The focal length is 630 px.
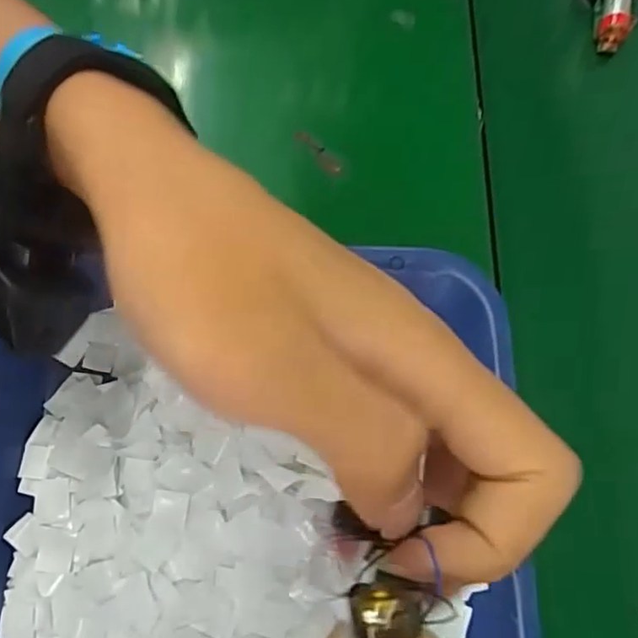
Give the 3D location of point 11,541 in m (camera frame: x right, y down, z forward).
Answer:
(-0.136, 0.099, 0.255)

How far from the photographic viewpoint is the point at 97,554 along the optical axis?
0.860 ft

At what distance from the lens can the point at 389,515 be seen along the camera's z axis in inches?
5.46

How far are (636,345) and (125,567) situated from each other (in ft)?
2.127

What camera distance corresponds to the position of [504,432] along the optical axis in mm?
140

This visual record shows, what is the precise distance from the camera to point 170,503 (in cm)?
26.6

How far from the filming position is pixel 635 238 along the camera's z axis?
0.688 meters

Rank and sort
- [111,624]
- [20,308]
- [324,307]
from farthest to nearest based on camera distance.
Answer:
[111,624], [20,308], [324,307]

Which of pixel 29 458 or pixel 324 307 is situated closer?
pixel 324 307

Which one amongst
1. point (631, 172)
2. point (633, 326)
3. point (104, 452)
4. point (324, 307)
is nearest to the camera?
point (324, 307)

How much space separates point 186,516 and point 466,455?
0.163m

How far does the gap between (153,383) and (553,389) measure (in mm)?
605

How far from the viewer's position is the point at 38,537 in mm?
261

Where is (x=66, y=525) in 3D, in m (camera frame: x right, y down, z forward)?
(-0.116, 0.095, 0.268)

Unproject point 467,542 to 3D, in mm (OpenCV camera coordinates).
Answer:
(33, 51, 144)

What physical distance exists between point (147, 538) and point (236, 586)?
0.045m

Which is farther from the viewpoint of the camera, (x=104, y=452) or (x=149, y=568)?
(x=104, y=452)

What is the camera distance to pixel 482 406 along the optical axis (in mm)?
139

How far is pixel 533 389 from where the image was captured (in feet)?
2.603

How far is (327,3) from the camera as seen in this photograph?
498 millimetres

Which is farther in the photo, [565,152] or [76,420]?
[565,152]

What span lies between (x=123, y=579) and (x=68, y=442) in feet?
0.226

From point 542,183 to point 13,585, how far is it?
0.598 meters
